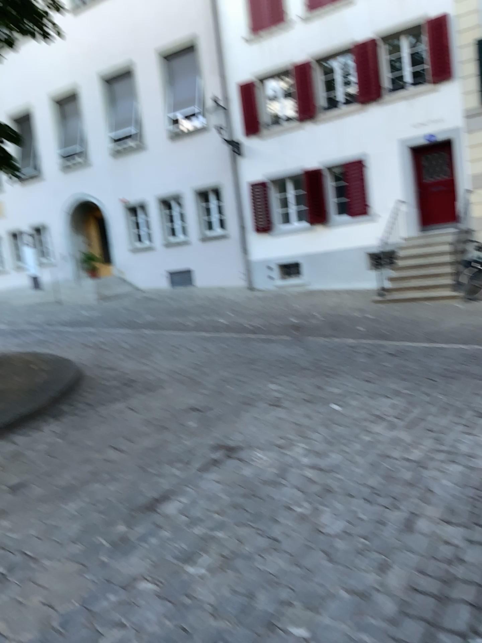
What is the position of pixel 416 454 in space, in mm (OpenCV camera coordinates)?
(1114, 883, 3393)

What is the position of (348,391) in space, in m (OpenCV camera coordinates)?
(1.00, 0.71, 4.95)

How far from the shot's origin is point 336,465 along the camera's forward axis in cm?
330

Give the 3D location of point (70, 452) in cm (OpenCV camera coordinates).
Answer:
(-119, 96, 377)

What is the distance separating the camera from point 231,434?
3.97 m

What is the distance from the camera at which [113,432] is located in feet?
13.7

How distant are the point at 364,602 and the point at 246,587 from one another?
454 mm

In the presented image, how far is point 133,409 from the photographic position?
476 centimetres

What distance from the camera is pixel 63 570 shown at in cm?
232

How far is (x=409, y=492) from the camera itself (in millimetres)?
2865

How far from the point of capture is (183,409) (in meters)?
4.69

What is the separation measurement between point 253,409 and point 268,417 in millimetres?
263

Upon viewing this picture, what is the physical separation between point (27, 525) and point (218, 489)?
3.31 feet

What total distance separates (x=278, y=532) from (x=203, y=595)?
21.5 inches

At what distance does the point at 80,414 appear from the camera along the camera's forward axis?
4.69 meters

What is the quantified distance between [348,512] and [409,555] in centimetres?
45

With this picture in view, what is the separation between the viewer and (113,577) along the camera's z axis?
2.23 m
